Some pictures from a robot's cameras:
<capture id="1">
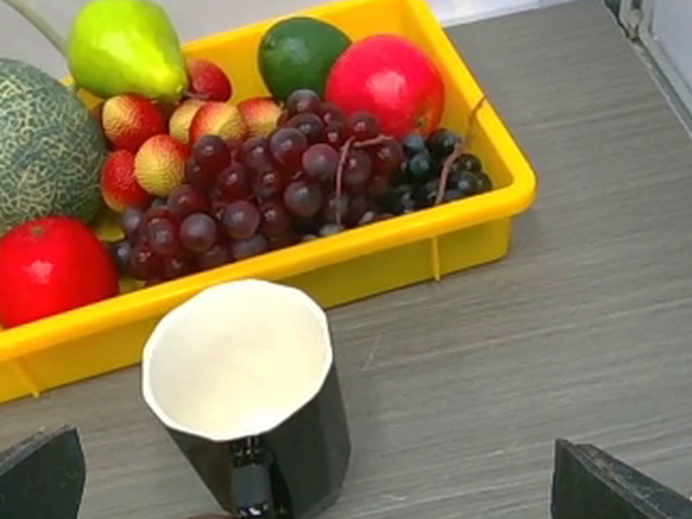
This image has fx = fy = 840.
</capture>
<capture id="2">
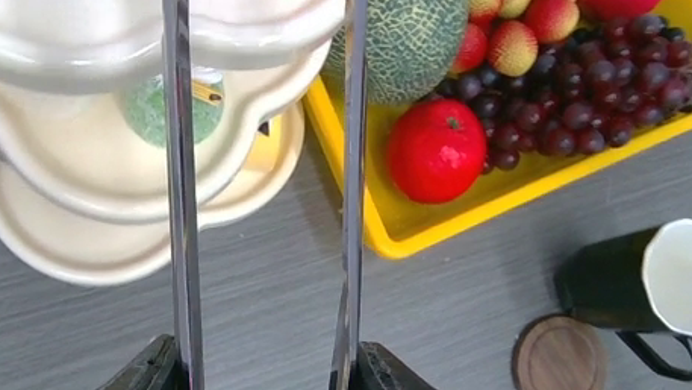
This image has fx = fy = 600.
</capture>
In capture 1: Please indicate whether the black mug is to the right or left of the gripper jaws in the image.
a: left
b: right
a: left

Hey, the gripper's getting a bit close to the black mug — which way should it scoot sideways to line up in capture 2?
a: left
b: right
b: right

